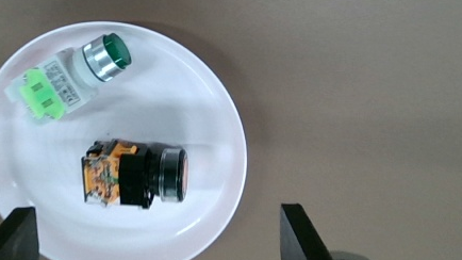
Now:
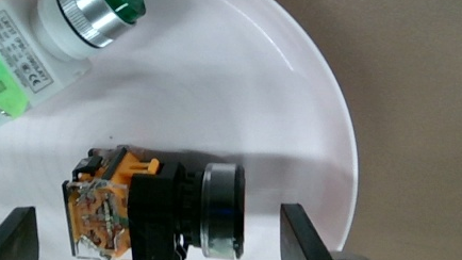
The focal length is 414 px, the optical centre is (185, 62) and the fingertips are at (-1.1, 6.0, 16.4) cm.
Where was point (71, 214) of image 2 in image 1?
[85, 176]
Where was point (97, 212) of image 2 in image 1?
[100, 175]
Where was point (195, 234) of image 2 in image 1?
[156, 188]
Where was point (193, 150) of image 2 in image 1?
[156, 141]
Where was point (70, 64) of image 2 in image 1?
[88, 90]
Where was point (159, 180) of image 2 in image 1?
[137, 157]
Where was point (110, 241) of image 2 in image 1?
[107, 192]
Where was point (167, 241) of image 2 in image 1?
[140, 192]
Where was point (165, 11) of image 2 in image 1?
[142, 60]
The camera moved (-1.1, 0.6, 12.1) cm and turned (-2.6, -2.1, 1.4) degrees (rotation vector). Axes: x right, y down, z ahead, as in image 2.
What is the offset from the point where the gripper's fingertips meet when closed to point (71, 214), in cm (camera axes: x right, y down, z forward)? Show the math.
Same point in image 1: (85, 176)
Lens distortion: small
With the camera's turn undone = (85, 176) rotated by (2.6, 2.1, -1.4) degrees = (104, 157)
Shift in y = 157 - 214 = -57 px
Pixels from centre = 157 - 62 = 95 px
Depth = (focal length · move down - pixels from centre · move ahead) / shift = (414 · 0.6 - 95 · 12.1) / (-57) = (248.4 - 1149.5) / (-57) = -901.1 / (-57) = 15.8 cm
Right of the camera = (x - centre x) · depth / focal length = (71 - 185) · 15.8 / 414 = -4.4 cm
Down from the camera = (y - centre y) · depth / focal length = (214 - 62) · 15.8 / 414 = 5.8 cm
From the fingertips = (right, down, depth) - fingertips = (-4.4, 5.8, 15.8) - (-1.1, 6.0, 16.4) = (-3.3, -0.2, -0.6) cm
Would closing now pinch that exact spot? maybe
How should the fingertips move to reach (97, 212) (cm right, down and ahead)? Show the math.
Same point in image 1: (100, 175)
Lens distortion: small
With the camera's turn undone = (100, 175) rotated by (2.6, 2.1, -1.4) degrees = (119, 156)
Shift in y = 156 - 212 = -56 px
Pixels from centre = 156 - 62 = 94 px
Depth = (focal length · move down - pixels from centre · move ahead) / shift = (414 · 0.6 - 94 · 12.1) / (-56) = (248.4 - 1137.4) / (-56) = -889 / (-56) = 15.9 cm
Right of the camera = (x - centre x) · depth / focal length = (97 - 185) · 15.9 / 414 = -3.4 cm
Down from the camera = (y - centre y) · depth / focal length = (212 - 62) · 15.9 / 414 = 5.8 cm
From the fingertips = (right, down, depth) - fingertips = (-3.4, 5.8, 15.9) - (-1.1, 6.0, 16.4) = (-2.3, -0.2, -0.5) cm
Would closing now pinch that exact spot? maybe
